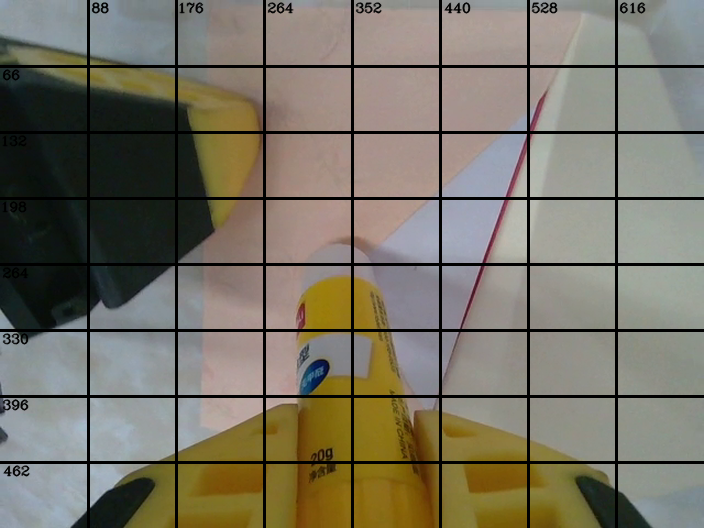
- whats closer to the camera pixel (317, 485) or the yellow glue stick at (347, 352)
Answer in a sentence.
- Measured from the camera, the closer of pixel (317, 485) and the yellow glue stick at (347, 352) is pixel (317, 485).
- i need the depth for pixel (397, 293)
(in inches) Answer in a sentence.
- Looking through the camera, pixel (397, 293) is about 5.6 inches away.
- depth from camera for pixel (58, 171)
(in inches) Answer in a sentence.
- Pixel (58, 171) has a depth from the camera of 3.6 inches.
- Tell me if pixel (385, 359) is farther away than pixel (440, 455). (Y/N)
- Y
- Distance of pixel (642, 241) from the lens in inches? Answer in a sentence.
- From the lens, pixel (642, 241) is about 4.6 inches away.
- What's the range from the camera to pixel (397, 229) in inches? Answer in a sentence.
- Along the camera's viewing axis, pixel (397, 229) is 5.3 inches out.
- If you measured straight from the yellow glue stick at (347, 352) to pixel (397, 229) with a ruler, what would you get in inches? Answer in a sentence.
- From the yellow glue stick at (347, 352) to pixel (397, 229) it is 2.0 inches.
